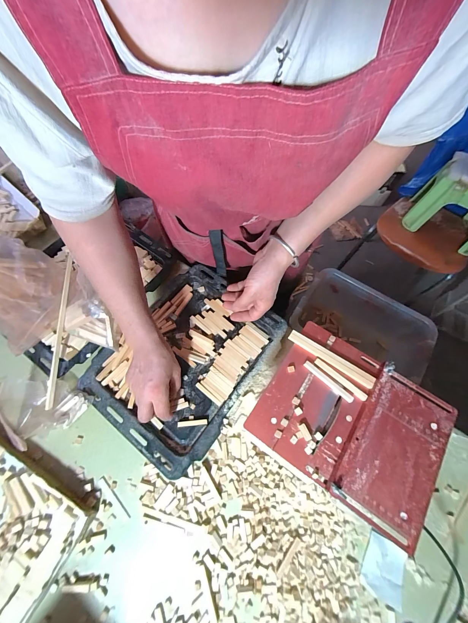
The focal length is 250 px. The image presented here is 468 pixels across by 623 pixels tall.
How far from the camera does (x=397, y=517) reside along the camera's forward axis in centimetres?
30.0

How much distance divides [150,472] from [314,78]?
0.546 m

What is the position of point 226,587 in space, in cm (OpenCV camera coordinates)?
(-1.1, 40.7, 36.2)

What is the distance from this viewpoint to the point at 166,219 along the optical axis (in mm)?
475

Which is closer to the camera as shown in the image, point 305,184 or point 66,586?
point 305,184

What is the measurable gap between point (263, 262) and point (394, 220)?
3.256 feet

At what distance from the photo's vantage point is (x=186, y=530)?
0.387 meters

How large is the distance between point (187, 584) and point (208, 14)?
0.633m

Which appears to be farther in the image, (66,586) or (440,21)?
(66,586)

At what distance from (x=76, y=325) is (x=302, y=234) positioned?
16.80 inches

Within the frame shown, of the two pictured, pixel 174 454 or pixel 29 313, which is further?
pixel 29 313

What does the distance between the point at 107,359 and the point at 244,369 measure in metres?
0.264

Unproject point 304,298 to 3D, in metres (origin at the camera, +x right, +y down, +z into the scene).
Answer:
(0.155, -0.028, 0.536)

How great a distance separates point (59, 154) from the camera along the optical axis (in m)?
0.224

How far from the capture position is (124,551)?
0.382 meters

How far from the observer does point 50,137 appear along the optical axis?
212 mm

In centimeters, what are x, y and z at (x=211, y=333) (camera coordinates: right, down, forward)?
(-4.7, 4.7, 51.7)

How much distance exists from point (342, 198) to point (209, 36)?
0.250m

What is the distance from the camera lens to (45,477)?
1.290 ft

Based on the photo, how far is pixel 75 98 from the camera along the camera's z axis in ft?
0.599

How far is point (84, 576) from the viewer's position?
14.60 inches

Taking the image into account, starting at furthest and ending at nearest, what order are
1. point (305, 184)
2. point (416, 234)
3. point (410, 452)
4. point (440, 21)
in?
point (416, 234) > point (410, 452) > point (305, 184) > point (440, 21)

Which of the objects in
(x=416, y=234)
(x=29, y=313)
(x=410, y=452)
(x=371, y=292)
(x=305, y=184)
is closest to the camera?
(x=305, y=184)
